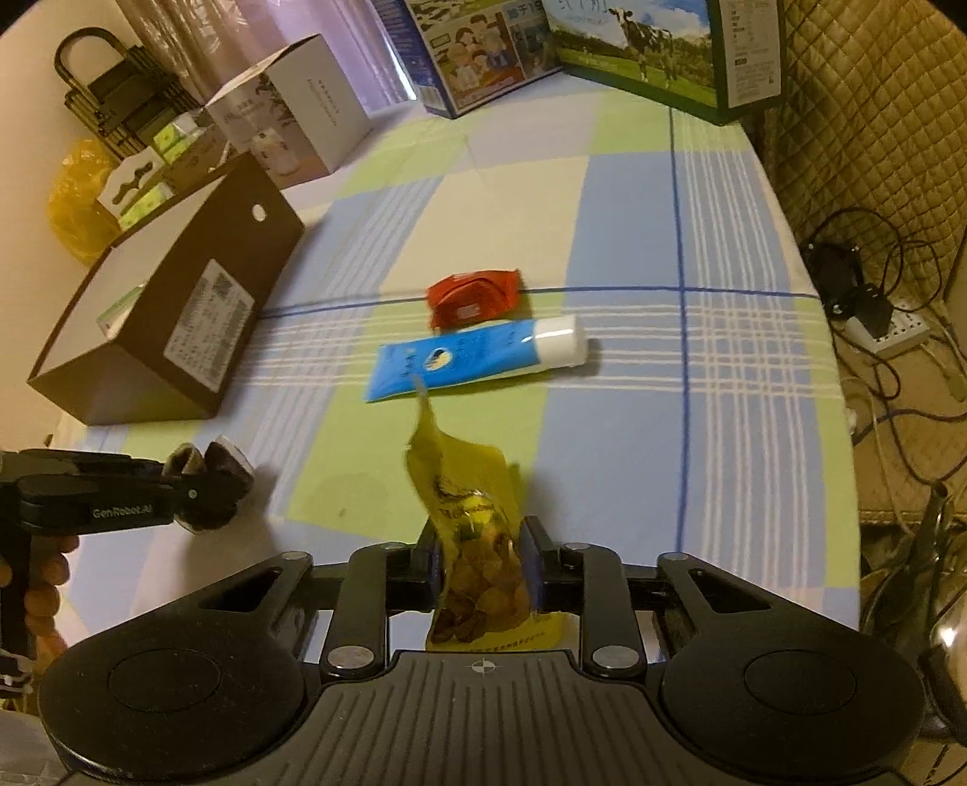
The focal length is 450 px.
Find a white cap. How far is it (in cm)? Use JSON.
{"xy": [560, 343], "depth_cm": 22.2}
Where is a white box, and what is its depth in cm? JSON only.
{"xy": [290, 114], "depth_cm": 41.2}
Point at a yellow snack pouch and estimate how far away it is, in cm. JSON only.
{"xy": [471, 519], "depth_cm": 12.8}
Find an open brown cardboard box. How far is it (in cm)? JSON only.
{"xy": [182, 314], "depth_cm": 29.2}
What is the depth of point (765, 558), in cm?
15.9
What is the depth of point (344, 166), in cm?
49.5
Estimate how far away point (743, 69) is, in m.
0.267
